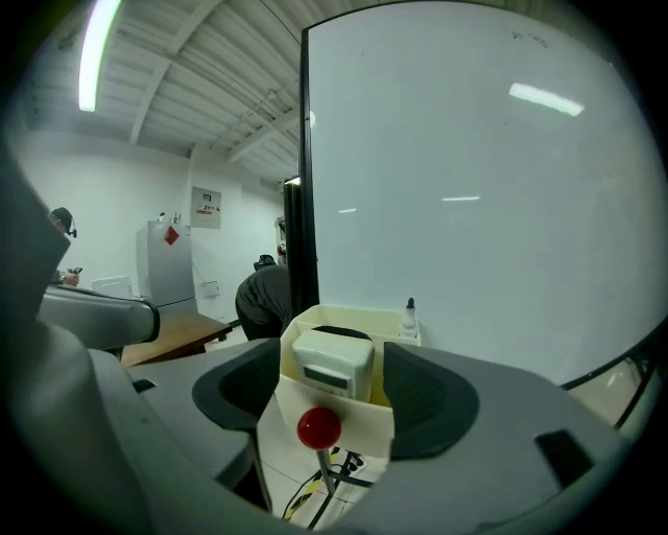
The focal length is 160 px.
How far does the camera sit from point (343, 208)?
17.0 centimetres

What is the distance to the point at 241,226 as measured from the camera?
2383mm

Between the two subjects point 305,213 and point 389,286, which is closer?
point 389,286

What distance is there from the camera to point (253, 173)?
2.546 m

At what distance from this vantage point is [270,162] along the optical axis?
96.58 inches

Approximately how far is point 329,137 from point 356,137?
0.121ft

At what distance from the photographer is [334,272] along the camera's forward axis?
0.180 metres

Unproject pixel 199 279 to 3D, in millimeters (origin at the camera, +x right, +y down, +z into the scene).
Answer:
(-1765, 180, 1755)

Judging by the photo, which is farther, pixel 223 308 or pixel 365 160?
pixel 223 308

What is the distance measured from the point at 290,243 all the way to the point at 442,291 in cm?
17.5

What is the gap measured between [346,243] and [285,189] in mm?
104

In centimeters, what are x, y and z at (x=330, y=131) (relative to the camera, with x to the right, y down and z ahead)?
(-0.1, -17.5, 16.7)

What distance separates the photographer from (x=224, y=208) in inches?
82.64

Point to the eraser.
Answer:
[332,355]

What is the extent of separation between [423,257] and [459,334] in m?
0.093

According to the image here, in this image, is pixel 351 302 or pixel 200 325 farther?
pixel 200 325

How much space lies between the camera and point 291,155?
2.350 m

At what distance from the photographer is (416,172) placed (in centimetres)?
13.5
